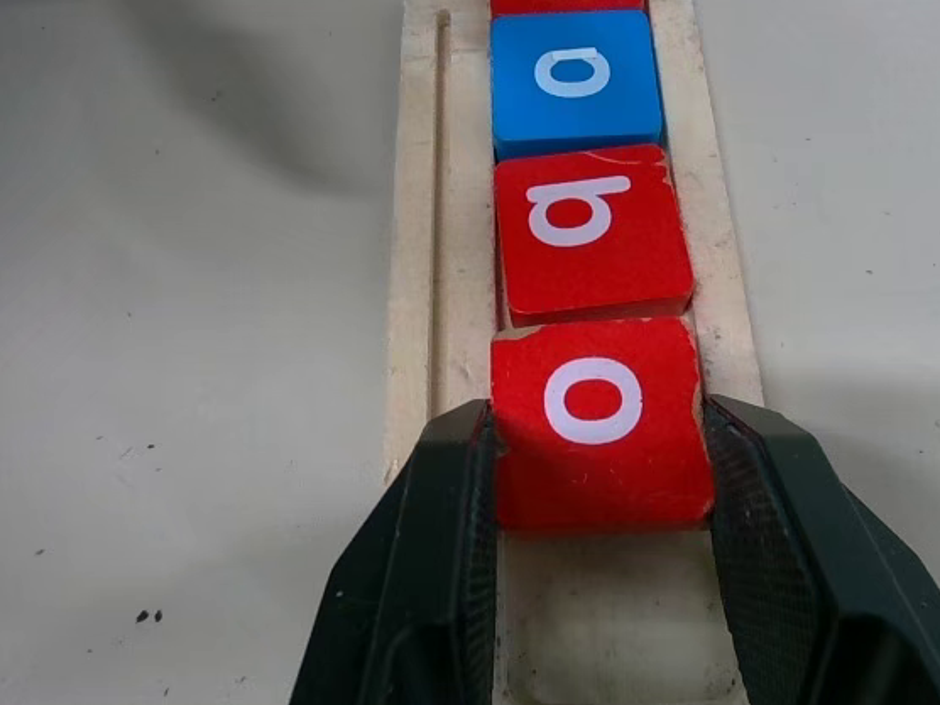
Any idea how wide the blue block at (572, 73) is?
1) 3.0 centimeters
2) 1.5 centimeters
1
